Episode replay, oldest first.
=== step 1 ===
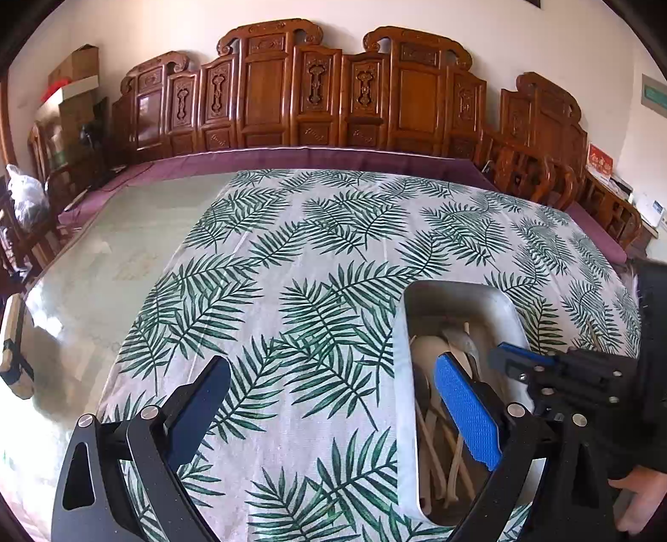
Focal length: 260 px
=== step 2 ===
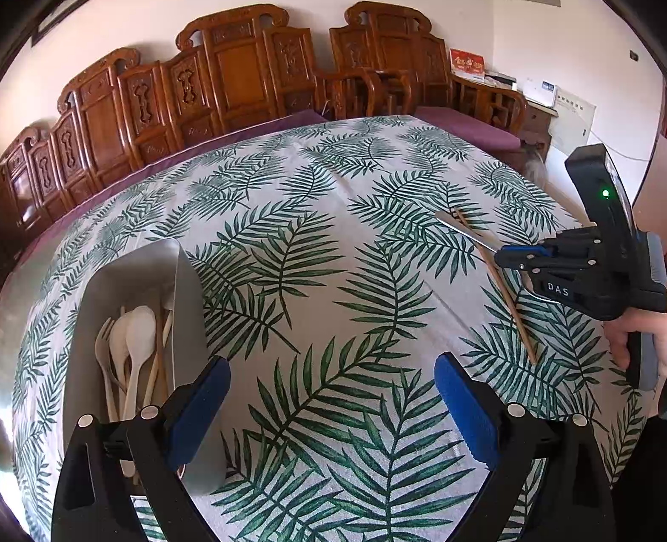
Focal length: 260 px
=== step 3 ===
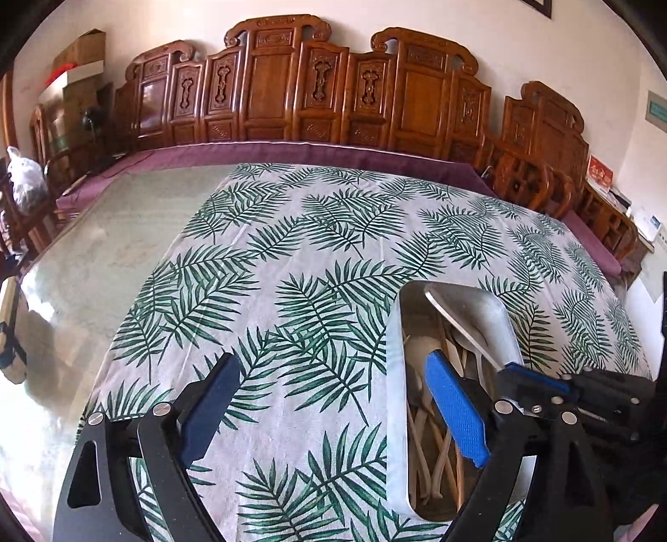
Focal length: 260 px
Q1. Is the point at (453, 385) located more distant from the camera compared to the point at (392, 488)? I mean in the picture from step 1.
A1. no

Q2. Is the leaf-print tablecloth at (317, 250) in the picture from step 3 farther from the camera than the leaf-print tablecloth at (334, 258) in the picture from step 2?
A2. yes

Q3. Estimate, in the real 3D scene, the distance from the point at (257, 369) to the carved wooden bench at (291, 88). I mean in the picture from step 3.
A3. ~1.20 m

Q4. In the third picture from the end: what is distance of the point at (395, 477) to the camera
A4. ~0.15 m

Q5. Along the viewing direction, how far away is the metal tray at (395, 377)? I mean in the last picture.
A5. ~0.18 m

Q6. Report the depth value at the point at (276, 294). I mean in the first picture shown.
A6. ~0.29 m

